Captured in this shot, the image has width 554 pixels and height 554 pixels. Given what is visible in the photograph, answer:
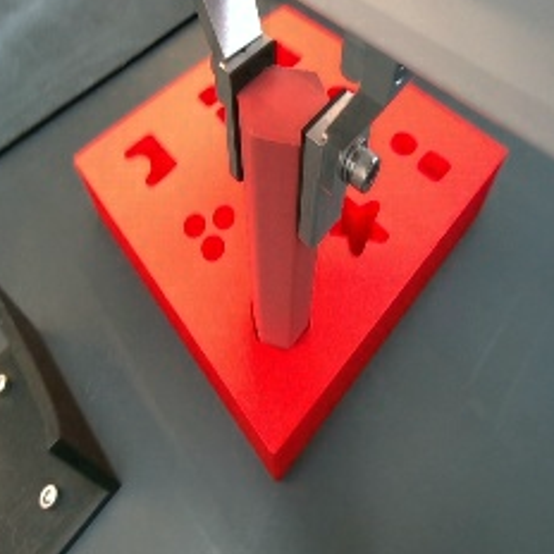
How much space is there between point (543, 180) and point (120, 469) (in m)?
0.365

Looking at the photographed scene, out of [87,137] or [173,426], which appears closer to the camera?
[173,426]

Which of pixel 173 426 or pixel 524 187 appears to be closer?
pixel 173 426

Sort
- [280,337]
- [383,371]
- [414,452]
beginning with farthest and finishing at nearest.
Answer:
[383,371] > [414,452] > [280,337]

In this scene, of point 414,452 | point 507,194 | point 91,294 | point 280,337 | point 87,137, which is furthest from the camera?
point 87,137

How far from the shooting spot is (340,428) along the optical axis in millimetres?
235

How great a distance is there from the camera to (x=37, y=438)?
9.07 inches

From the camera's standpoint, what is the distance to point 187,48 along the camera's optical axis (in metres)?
0.420

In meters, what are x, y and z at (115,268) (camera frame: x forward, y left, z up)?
(0.292, 0.129, 0.005)

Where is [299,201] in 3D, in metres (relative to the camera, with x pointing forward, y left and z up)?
(0.138, -0.008, 0.021)

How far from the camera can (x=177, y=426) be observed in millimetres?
238

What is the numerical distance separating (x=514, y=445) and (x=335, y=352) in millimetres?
122

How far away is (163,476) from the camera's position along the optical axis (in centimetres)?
22.6

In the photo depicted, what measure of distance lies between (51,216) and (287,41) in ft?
0.785

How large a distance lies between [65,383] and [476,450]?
26.4 centimetres

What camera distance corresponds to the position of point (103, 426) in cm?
23.9

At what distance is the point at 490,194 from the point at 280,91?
0.827 ft

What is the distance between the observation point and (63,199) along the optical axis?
0.326 meters

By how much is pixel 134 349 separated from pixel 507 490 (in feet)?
0.796

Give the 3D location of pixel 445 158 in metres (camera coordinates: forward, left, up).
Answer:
(0.263, -0.118, 0.062)

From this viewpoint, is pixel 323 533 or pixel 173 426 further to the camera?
pixel 173 426

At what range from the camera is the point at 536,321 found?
0.263m

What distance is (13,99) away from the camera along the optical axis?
357 mm
